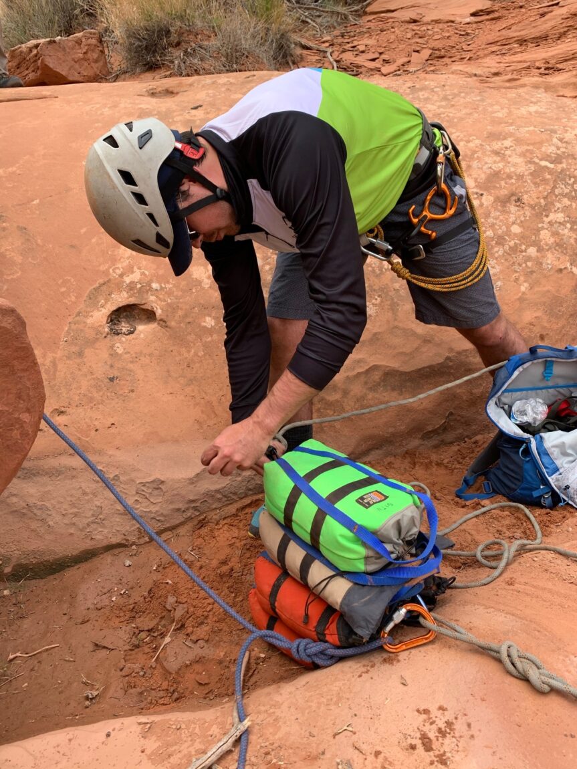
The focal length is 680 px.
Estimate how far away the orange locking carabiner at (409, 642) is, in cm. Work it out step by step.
Edge pixels: (381, 634), (436, 634)
Actual span: about 14.2 cm
Span in pixels = 436 - 381 = 55 px
Distance = focal length * actual span / span in pixels = 680 * 14.2 / 55 = 175.6 cm
